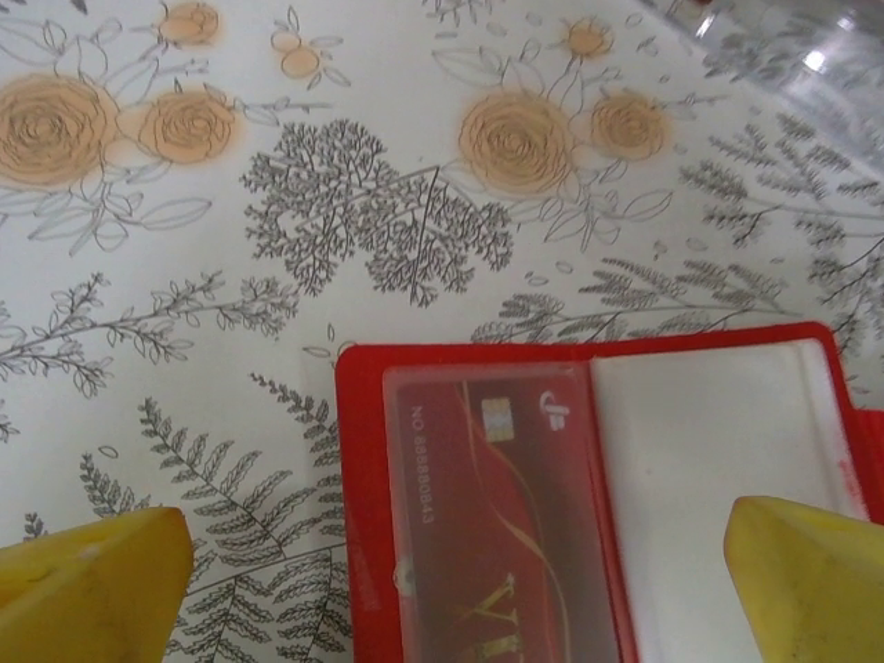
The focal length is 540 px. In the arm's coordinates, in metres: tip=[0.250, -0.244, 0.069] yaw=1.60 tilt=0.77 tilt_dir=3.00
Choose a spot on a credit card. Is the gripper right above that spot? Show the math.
Credit card: at (502, 580)
Where the gripper would land: (433, 522)
Gap right in the picture ≈ 0.017 m
Gap up in the picture ≈ -0.013 m
Picture right, in the arm's axes = (cos(yaw), sin(yaw)) = (cos(1.60), sin(1.60)) = (-0.029, 1.000)
Picture up, in the arm's axes = (-sin(yaw), cos(yaw)) = (-1.000, -0.029)
Move = gap right * picture right + gap up * picture up = 0.017 * (-0.029, 1.000) + (-0.013) * (-1.000, -0.029) = (0.013, 0.017) m
Target = tip + move = (0.250, -0.244) + (0.013, 0.017) = (0.263, -0.227) m
Length of the move = sqrt(0.013^2 + 0.017^2) = 0.021 m
Lined up (within 0.02 m)? 0.021 >= 0.02, so no
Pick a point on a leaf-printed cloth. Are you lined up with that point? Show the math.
Leaf-printed cloth: at (253, 189)
Where the gripper would land: (433, 522)
Gap right in the picture ≈ -0.053 m
Gap up in the picture ≈ 0.097 m
Picture right, in the arm's axes = (cos(yaw), sin(yaw)) = (cos(1.60), sin(1.60)) = (-0.029, 1.000)
Picture up, in the arm's axes = (-sin(yaw), cos(yaw)) = (-1.000, -0.029)
Move = gap right * picture right + gap up * picture up = -0.053 * (-0.029, 1.000) + 0.097 * (-1.000, -0.029) = (-0.095, -0.056) m
Target = tip + move = (0.250, -0.244) + (-0.095, -0.056) = (0.155, -0.300) m
Length of the move = sqrt((-0.095)^2 + (-0.056)^2) = 0.110 m
Lined up (within 0.02 m)? 0.110 >= 0.02, so no
